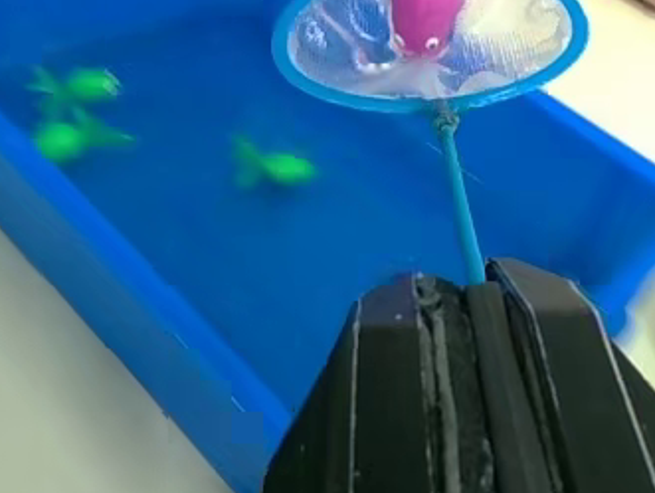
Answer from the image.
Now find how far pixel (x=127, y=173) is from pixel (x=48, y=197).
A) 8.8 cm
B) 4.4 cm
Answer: A)
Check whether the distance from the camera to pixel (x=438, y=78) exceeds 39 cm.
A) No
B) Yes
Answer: A)
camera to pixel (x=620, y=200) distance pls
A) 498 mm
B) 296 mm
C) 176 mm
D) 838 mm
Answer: B)
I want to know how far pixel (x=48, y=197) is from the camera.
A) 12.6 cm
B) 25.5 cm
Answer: B)
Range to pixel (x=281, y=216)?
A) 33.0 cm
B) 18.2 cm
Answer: A)
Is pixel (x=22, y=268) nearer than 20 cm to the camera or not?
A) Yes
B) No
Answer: B)
